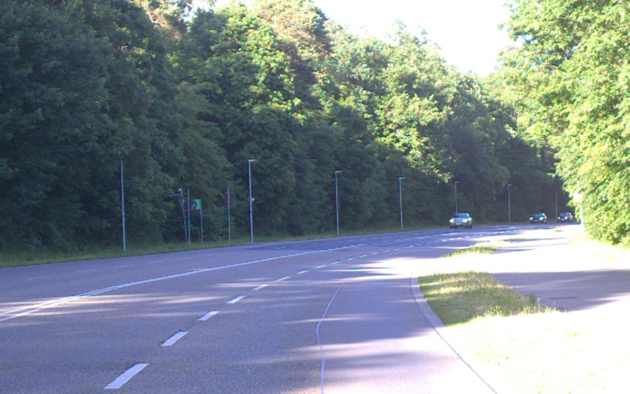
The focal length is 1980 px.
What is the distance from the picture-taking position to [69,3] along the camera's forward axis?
242ft

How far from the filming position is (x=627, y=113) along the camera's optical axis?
52641mm

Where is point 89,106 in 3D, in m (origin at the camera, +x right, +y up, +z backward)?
(-8.92, 3.54, -78.61)

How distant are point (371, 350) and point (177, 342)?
8.16 ft

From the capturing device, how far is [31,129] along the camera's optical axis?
70549 millimetres

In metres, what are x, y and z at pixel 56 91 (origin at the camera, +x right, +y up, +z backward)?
(-9.22, 3.75, -70.92)

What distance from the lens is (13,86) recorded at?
72.3 m

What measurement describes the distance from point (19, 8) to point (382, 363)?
5040 cm

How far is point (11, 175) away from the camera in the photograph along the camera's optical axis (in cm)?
7610

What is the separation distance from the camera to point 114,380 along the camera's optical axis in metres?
17.8

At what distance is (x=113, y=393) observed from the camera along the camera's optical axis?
1651 centimetres

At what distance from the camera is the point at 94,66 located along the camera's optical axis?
73.5 metres

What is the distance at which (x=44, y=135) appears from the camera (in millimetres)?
74219

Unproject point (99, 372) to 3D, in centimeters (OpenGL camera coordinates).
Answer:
(-201, -163, -1850)
